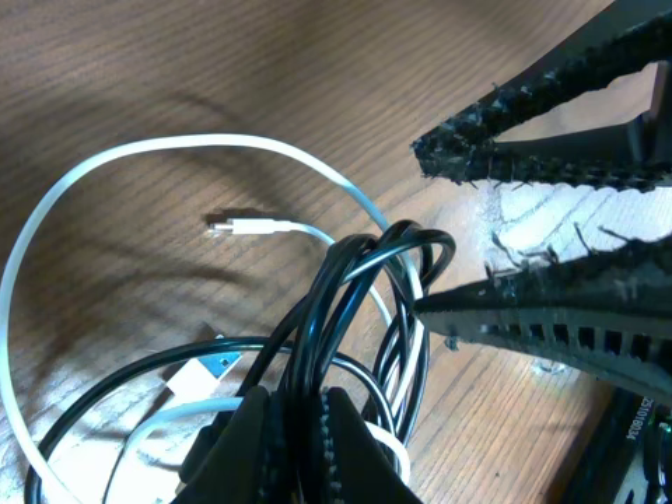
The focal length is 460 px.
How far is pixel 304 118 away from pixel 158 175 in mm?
71

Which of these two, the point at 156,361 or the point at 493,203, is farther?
the point at 493,203

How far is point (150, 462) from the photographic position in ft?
0.50

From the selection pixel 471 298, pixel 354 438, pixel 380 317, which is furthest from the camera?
pixel 380 317

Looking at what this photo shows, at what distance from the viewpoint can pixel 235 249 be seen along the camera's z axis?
0.583 feet

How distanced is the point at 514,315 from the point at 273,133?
13.1 centimetres

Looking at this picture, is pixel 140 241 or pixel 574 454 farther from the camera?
pixel 574 454

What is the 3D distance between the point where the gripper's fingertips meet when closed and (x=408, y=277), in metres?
0.05

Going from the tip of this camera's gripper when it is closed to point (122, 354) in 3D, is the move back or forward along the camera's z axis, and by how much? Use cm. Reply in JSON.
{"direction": "forward", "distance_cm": 5.5}

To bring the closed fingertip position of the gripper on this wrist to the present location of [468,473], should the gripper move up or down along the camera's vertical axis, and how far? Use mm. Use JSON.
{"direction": "down", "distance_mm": 87}

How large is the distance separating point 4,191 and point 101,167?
0.03 meters

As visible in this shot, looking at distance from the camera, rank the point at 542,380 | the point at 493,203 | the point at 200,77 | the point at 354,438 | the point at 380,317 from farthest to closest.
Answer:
the point at 542,380
the point at 493,203
the point at 380,317
the point at 200,77
the point at 354,438

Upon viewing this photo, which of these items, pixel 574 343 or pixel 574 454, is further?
pixel 574 454

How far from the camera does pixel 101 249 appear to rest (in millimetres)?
148

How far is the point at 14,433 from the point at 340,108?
0.18 m

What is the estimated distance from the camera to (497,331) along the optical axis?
0.352 feet

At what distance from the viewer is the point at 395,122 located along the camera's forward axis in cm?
23.4

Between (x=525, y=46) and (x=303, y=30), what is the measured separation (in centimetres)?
18.0

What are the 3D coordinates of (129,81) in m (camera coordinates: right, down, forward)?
(-0.074, -0.061, 0.156)

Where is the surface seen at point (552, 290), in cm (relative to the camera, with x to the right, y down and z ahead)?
(3.9, 0.7, 8.4)

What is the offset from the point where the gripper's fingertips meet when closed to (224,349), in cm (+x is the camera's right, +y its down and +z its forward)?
(-3.1, 0.1, 6.5)

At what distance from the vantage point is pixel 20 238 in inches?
5.24

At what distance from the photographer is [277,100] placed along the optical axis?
19.3cm

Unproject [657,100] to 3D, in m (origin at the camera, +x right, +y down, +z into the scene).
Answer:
(0.079, -0.037, 0.117)

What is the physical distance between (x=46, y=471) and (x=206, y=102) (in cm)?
13.7

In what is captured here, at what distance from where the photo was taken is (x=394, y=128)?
0.23 metres

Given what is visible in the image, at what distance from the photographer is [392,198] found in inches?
9.06
